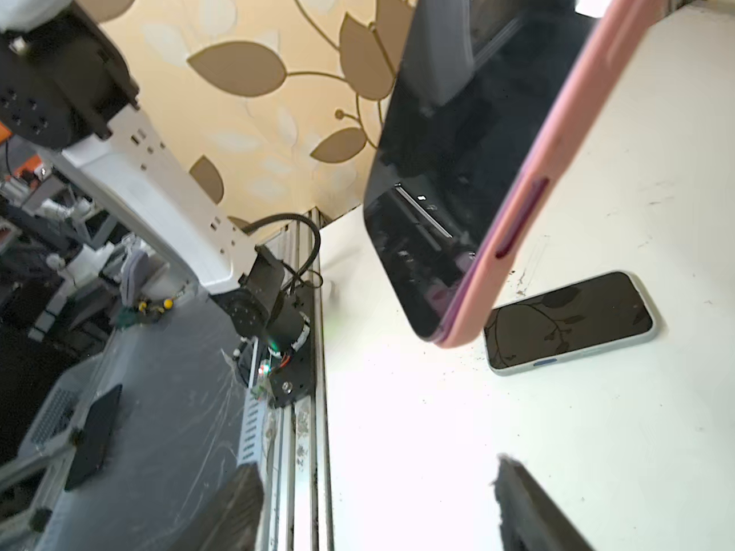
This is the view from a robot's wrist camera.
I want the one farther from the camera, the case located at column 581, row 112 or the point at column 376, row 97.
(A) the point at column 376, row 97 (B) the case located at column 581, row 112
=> A
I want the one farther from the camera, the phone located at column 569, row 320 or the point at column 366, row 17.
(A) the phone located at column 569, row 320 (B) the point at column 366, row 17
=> B
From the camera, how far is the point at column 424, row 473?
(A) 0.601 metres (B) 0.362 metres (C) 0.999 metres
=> B
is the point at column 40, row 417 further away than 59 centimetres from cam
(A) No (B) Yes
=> B
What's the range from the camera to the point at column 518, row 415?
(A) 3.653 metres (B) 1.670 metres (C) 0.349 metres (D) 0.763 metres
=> C
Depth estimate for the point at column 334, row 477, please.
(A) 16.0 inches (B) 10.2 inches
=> A
